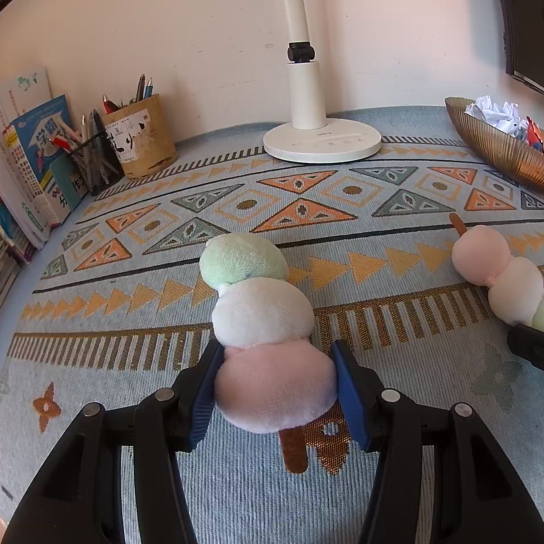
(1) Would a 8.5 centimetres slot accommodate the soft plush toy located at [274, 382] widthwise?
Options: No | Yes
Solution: Yes
